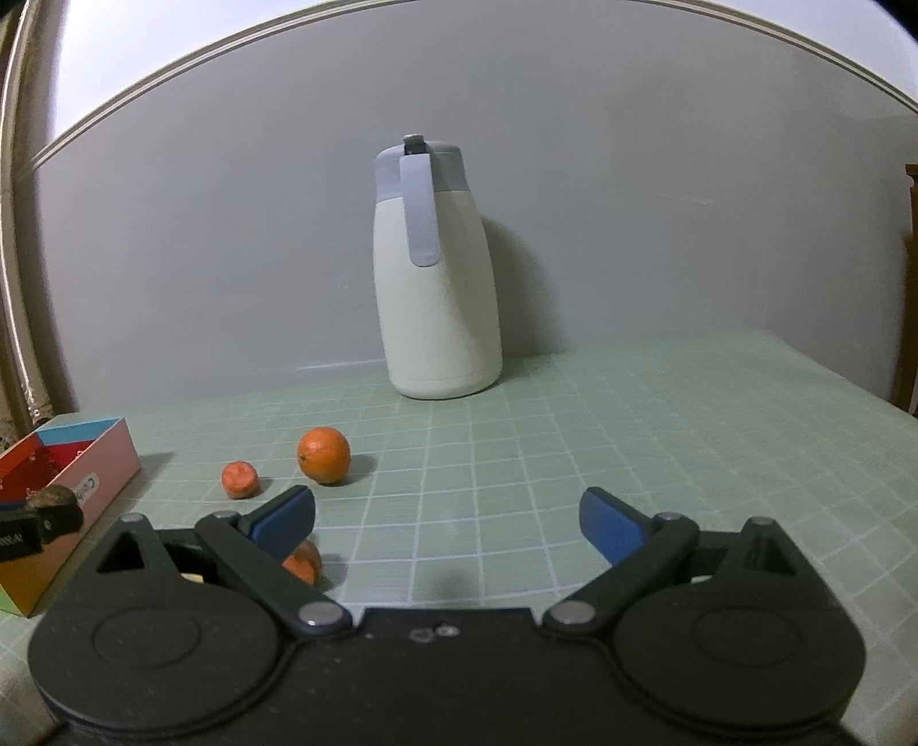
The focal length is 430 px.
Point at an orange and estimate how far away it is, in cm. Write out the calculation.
Pixel: (323, 451)
Edge pixels: (323, 427), (323, 484)
Span in the image = 484 - 427 = 57 px
Real span ≈ 4.2 cm
Depth = focal length · real span / span in the image = 430 · 4.2 / 57 = 31.7 cm
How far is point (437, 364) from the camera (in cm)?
43.1
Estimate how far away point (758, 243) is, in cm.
48.6
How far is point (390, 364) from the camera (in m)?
0.467
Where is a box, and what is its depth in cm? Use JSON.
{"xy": [90, 457], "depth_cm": 28.0}
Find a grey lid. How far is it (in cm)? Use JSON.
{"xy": [447, 169], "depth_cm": 38.1}
